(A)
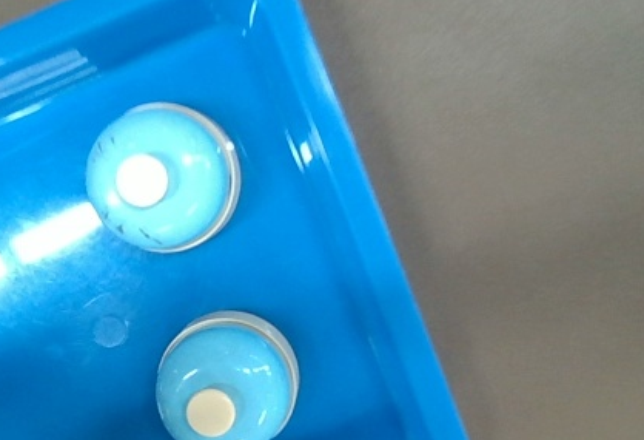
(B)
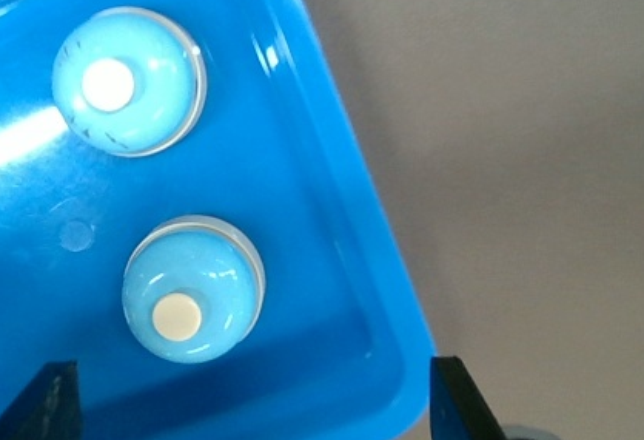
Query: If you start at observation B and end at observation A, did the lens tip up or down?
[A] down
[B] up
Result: B
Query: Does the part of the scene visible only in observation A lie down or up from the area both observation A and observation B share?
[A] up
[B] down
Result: A
